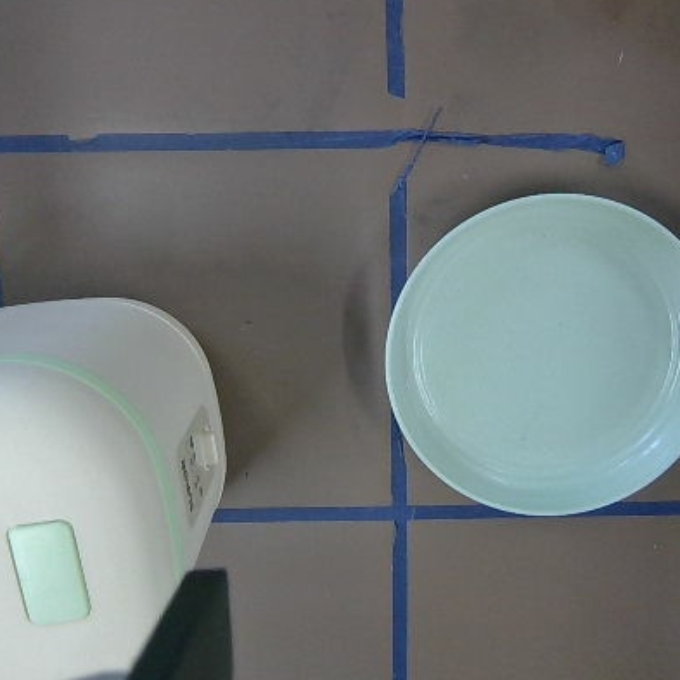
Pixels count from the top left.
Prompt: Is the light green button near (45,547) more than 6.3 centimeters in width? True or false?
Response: False

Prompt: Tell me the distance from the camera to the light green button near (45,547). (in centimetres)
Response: Around 32.0 centimeters

